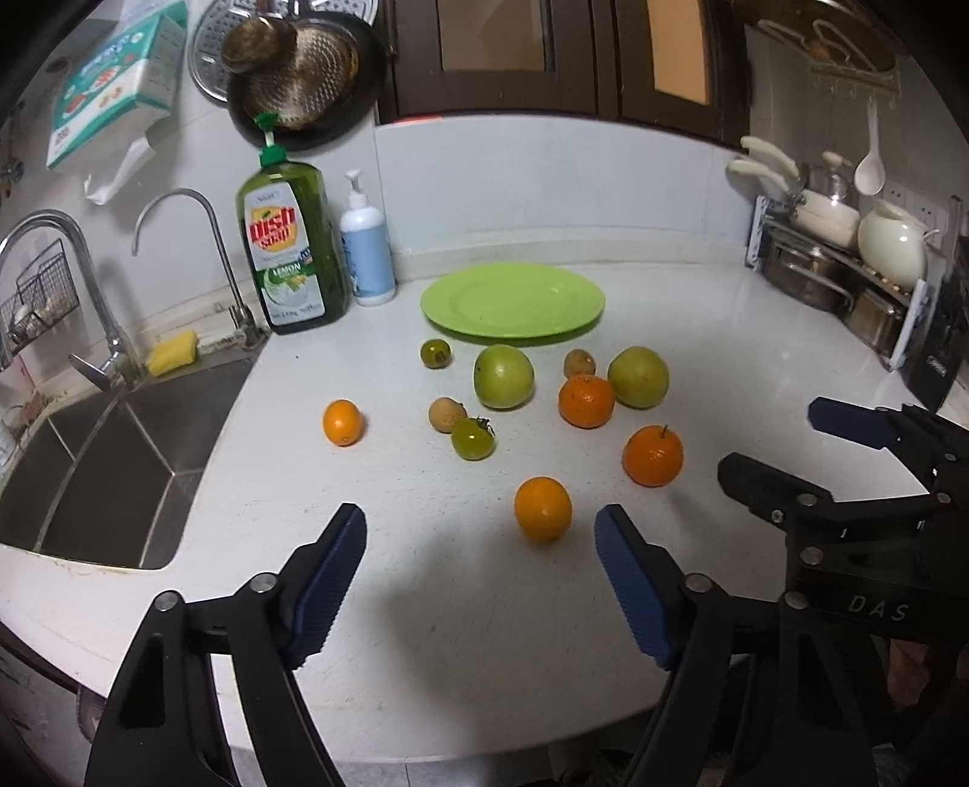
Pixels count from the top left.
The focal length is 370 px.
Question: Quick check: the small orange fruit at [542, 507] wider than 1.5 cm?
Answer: Yes.

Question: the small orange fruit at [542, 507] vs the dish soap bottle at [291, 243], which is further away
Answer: The dish soap bottle.

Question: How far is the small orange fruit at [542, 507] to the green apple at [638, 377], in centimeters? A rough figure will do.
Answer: 14 cm.

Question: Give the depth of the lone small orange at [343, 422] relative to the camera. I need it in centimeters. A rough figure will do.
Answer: 26 cm.

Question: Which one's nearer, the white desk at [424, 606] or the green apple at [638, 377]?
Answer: The white desk.

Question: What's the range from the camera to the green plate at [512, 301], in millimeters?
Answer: 449 mm.

